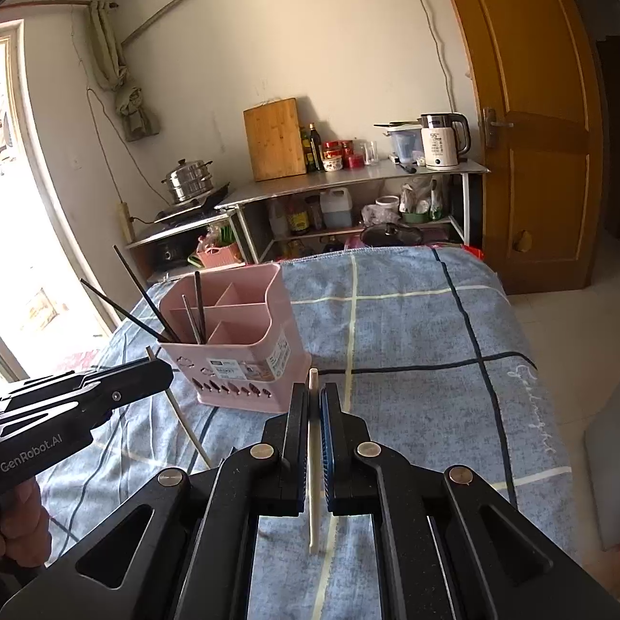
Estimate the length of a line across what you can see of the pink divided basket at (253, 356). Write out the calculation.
Real size ≈ 17.1 cm
Opposite edges: (226, 270), (242, 409)
Size in pixels = √((242 − 226)² + (409 − 270)²) = 140 px
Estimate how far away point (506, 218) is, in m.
1.14
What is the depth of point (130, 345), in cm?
52.2
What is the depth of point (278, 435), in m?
0.09
